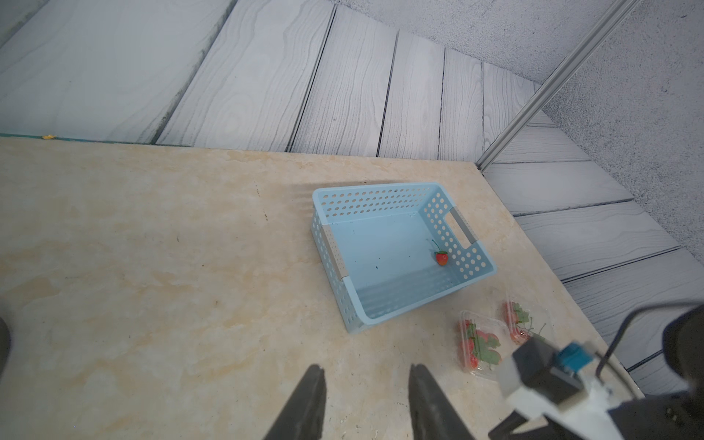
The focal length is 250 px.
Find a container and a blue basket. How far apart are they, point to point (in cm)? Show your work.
Container: at (487, 344), depth ≈ 41.0 cm
Blue basket: at (377, 225), depth ≈ 49.2 cm
Difference across the image ≈ 25.5 cm
Depth difference = 49.2 - 41.0 = 8.2 cm
Total distance = √(difference across the image² + depth difference²) = √(25.5² + 8.2²) = 26.8 cm
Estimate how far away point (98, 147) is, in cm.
36.9
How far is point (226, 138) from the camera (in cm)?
46.3
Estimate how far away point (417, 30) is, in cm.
48.2
